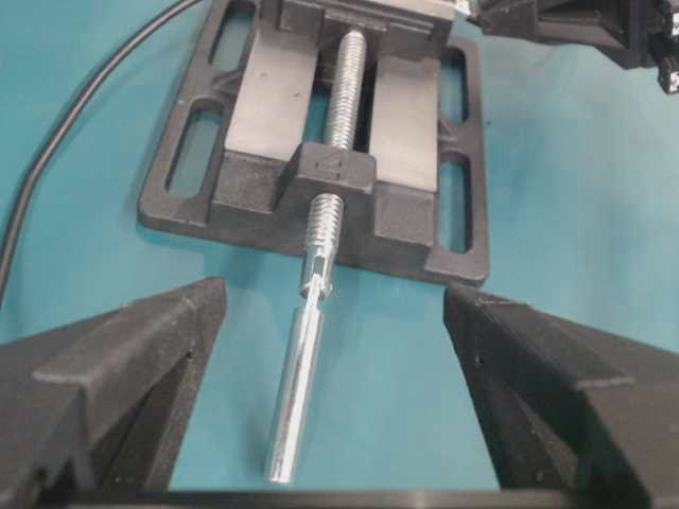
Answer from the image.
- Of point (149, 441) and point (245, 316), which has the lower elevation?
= point (245, 316)
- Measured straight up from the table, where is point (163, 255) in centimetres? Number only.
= 0.0
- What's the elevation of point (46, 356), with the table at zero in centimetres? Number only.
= 17.2
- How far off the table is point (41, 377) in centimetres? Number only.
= 17.7
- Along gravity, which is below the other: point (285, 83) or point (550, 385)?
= point (285, 83)
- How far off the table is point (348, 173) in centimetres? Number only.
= 5.3
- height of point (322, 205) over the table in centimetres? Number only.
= 4.4
